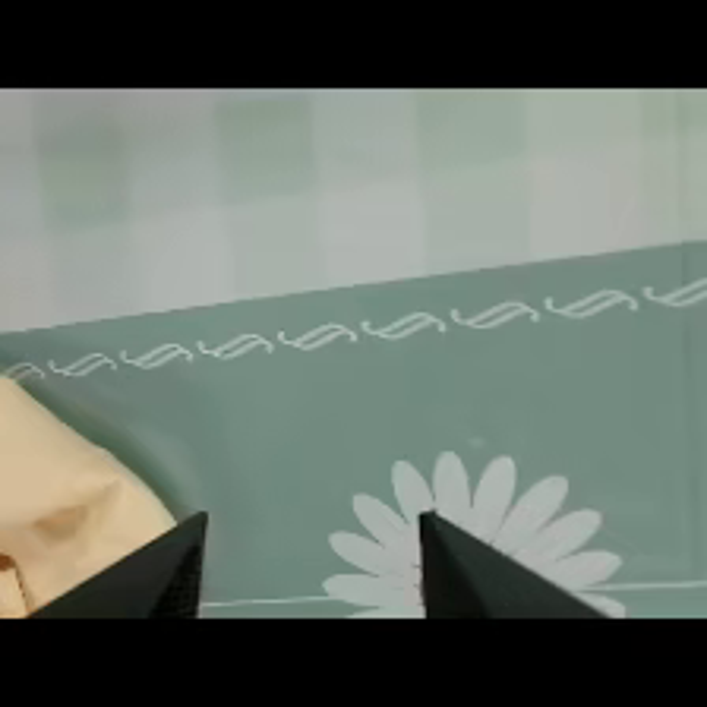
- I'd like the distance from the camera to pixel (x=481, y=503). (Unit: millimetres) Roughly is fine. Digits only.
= 309
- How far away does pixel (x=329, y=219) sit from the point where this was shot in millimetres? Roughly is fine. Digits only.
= 304
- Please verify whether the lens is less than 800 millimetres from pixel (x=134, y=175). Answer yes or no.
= Yes.
